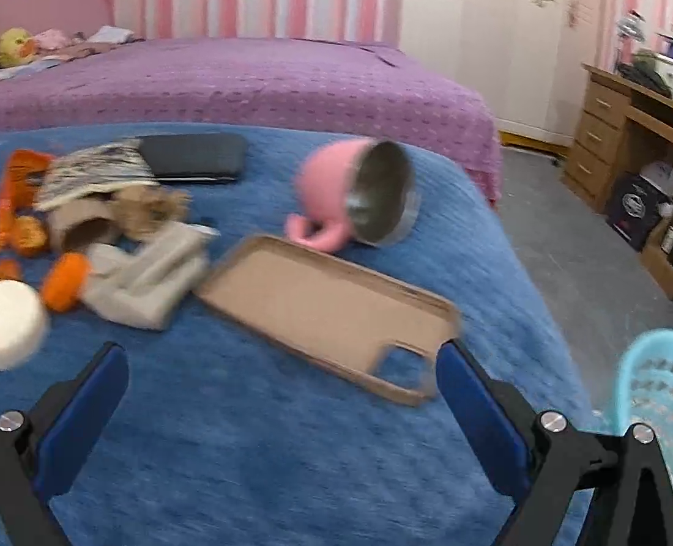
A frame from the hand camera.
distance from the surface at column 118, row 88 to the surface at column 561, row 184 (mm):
2276
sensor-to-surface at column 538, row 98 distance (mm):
2170
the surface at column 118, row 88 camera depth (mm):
837
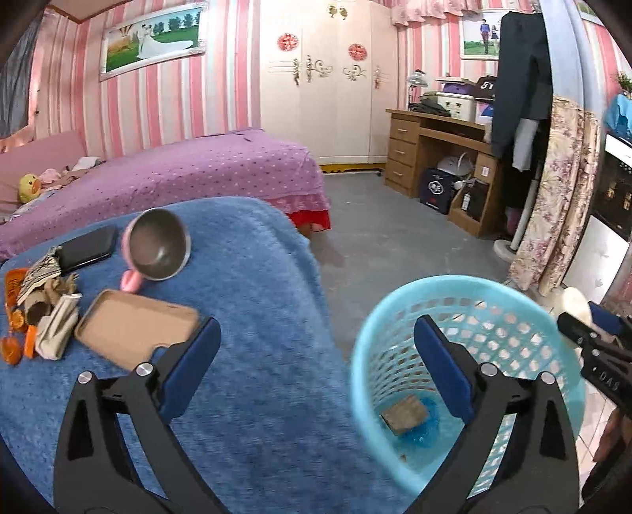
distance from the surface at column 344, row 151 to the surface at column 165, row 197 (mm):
2077
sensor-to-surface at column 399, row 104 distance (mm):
2387
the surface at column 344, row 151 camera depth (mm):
2471
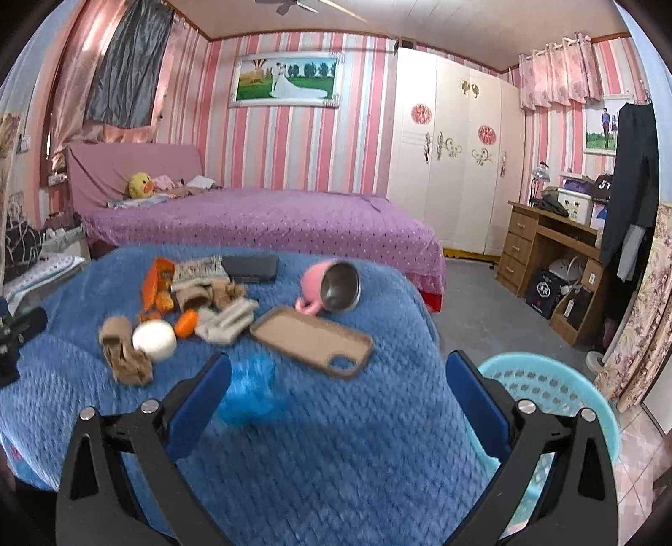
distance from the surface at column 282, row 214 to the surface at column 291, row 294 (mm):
827
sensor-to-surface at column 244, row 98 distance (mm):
2470
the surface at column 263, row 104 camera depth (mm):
2523
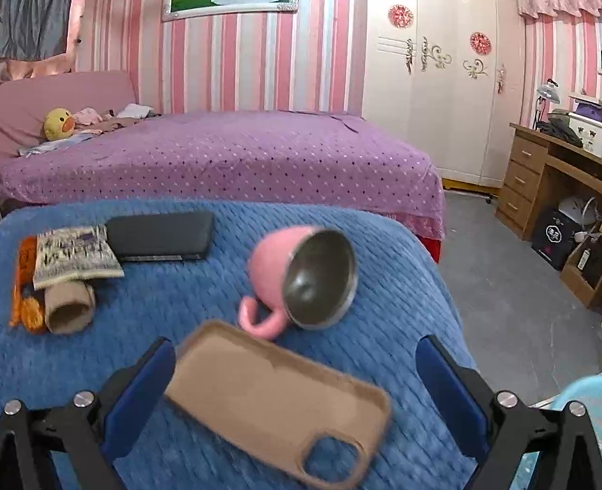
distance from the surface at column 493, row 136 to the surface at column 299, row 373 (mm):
2797
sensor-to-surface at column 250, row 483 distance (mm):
121
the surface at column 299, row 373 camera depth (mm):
187
